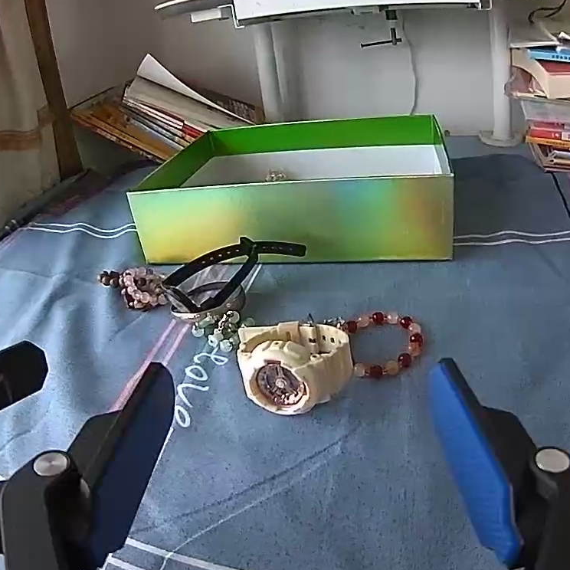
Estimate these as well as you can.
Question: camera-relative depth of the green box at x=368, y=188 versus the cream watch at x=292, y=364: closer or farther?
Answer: farther

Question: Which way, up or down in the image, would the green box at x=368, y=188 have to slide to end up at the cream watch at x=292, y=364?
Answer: down

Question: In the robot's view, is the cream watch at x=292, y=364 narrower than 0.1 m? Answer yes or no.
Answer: yes

